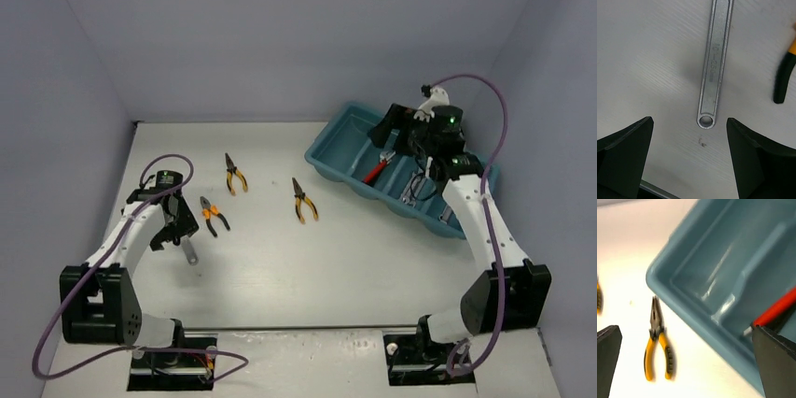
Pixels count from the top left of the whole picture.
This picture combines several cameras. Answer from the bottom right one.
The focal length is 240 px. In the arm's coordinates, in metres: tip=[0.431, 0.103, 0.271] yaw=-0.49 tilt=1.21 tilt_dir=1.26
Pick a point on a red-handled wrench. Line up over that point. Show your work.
Red-handled wrench: pixel (788, 303)
Where the gripper would land: (759, 357)
Error right in the image ≈ 0.054 m
Error up in the image ≈ 0.074 m
Image right, in the arm's axes = (cos(yaw), sin(yaw)) = (cos(-0.49), sin(-0.49)) = (0.882, -0.471)
Image up, in the arm's axes = (-sin(yaw), cos(yaw)) = (0.471, 0.882)
Move = error right * image right + error up * image up = 0.054 * (0.882, -0.471) + 0.074 * (0.471, 0.882) = (0.082, 0.040) m
Goal = tip + move = (0.431, 0.103) + (0.082, 0.040) = (0.513, 0.143) m
Distance to move = sqrt(0.082^2 + 0.040^2) = 0.091 m
Already lined up (within 0.02 m)? 0.091 >= 0.02, so no
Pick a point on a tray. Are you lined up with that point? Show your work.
Tray: pixel (736, 267)
Where the gripper would land: (759, 357)
Error right in the image ≈ -0.023 m
Error up in the image ≈ 0.152 m
Image right, in the arm's axes = (cos(yaw), sin(yaw)) = (cos(-0.49), sin(-0.49)) = (0.882, -0.471)
Image up, in the arm's axes = (-sin(yaw), cos(yaw)) = (0.471, 0.882)
Move = error right * image right + error up * image up = -0.023 * (0.882, -0.471) + 0.152 * (0.471, 0.882) = (0.051, 0.145) m
Goal = tip + move = (0.431, 0.103) + (0.051, 0.145) = (0.482, 0.248) m
Distance to move = sqrt(0.051^2 + 0.145^2) = 0.154 m
Lined up (within 0.02 m)? 0.154 >= 0.02, so no
